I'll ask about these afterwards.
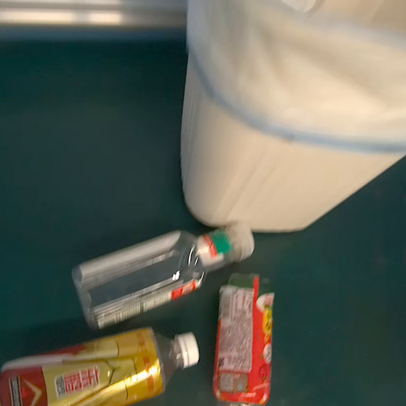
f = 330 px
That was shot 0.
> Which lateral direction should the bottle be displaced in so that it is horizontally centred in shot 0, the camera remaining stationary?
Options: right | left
right
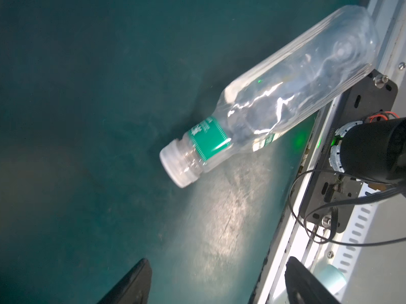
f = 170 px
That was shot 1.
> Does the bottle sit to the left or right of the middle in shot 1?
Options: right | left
right
